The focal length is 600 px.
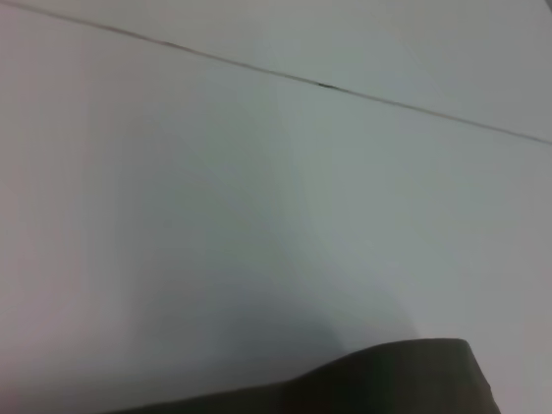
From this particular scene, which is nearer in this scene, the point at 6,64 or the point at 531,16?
the point at 6,64

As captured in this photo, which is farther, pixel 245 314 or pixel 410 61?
pixel 410 61

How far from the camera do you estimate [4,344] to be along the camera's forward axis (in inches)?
7.66

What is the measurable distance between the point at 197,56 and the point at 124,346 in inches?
6.66

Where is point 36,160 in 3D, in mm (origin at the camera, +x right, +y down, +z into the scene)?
(-94, -18, 235)

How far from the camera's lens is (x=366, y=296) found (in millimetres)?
309

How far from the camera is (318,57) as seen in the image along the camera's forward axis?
0.395 m

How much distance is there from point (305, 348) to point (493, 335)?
0.476ft

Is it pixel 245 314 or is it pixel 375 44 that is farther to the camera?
pixel 375 44

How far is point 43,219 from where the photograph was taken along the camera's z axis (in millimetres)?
224

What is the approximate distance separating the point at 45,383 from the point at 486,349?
0.248 meters

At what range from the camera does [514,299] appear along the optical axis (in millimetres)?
389

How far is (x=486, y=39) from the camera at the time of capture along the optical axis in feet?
1.916

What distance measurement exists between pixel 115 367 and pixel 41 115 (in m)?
0.108

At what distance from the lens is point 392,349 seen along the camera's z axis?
21.1cm

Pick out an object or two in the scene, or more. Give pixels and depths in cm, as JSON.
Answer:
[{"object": "bare table", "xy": [250, 194], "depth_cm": 29.6}, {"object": "shirt", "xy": [367, 400], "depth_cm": 19.4}]

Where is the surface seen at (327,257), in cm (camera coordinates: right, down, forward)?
(2.6, 2.6, 30.6)

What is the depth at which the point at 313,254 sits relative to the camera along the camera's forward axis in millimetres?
301
